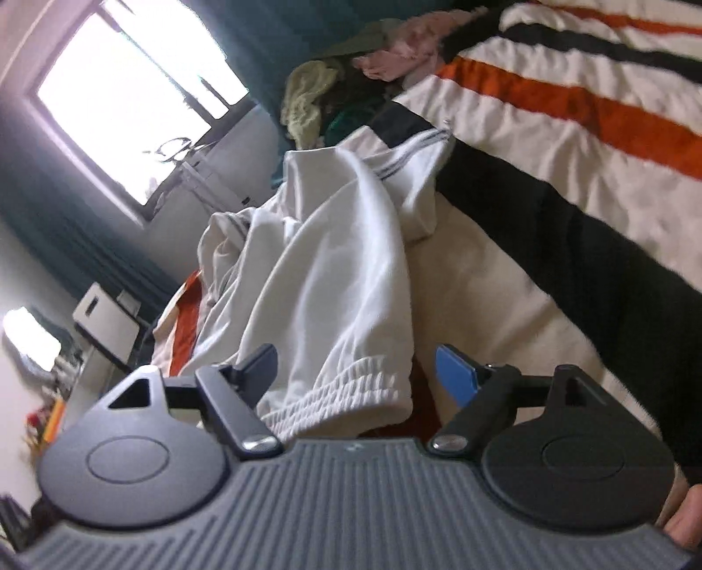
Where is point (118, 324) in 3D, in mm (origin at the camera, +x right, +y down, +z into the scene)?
(-1239, 256, 1343)

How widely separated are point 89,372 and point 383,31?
7.196ft

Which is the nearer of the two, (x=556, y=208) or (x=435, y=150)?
(x=556, y=208)

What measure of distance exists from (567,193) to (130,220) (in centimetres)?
222.2

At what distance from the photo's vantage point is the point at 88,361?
3.877 feet

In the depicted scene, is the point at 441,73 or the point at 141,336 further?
the point at 141,336

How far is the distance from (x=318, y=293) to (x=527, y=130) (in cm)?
34.6

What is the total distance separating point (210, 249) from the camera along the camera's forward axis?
647 mm

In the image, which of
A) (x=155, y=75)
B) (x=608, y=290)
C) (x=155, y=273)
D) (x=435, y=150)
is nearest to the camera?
(x=608, y=290)

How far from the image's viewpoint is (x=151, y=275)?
1830 mm

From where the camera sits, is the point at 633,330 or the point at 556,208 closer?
the point at 633,330

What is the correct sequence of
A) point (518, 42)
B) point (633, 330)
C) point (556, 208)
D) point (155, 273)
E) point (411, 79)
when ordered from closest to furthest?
point (633, 330) → point (556, 208) → point (518, 42) → point (411, 79) → point (155, 273)

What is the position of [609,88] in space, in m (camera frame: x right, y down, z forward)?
(0.351, -0.261, 0.300)

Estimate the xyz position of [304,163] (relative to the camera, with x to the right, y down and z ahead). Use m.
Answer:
(-0.087, -0.179, 0.499)

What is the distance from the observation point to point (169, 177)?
68.31 inches

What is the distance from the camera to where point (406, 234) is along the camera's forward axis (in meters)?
0.363

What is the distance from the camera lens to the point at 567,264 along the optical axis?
22.6 cm

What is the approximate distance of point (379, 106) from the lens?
1.253 meters

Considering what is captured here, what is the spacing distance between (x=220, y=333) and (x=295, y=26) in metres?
1.680

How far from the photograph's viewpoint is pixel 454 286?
0.292 m

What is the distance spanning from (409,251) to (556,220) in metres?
0.166

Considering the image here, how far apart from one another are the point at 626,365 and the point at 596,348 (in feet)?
0.086

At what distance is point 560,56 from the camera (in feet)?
1.359
